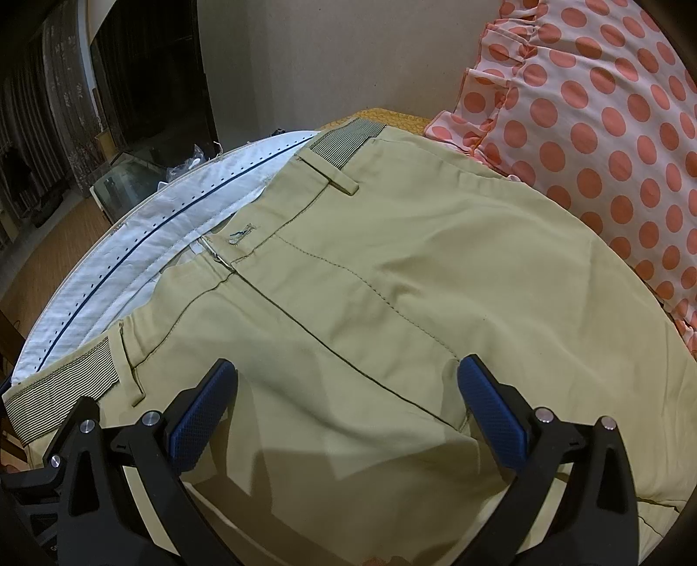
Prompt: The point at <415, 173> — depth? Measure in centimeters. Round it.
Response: ~19 cm

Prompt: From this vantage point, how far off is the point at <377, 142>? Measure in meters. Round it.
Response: ~0.20 m

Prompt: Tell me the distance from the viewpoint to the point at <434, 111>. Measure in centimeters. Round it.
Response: ~34 cm

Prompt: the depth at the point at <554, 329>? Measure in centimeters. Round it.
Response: ~12 cm

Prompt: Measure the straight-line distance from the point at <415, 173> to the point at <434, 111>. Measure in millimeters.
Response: ~252 mm

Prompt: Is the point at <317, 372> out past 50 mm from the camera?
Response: yes

